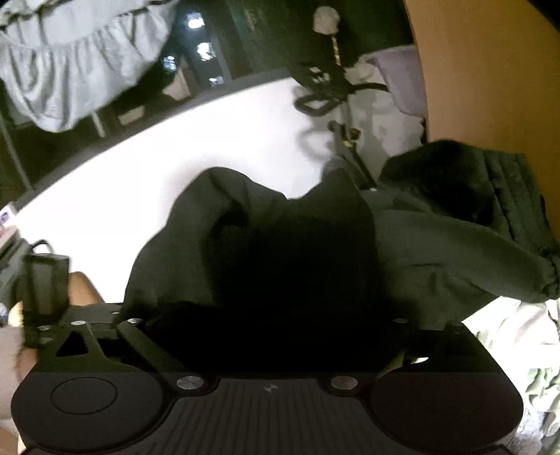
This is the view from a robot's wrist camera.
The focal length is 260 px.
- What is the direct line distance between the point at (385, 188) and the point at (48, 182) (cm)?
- 183.4 cm
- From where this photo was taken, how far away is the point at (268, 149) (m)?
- 1.410 m
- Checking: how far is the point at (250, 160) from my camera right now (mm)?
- 1421 mm
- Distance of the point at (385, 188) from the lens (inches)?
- 11.4 in
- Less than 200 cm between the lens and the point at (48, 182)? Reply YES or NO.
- YES
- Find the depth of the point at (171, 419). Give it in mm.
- 43 mm
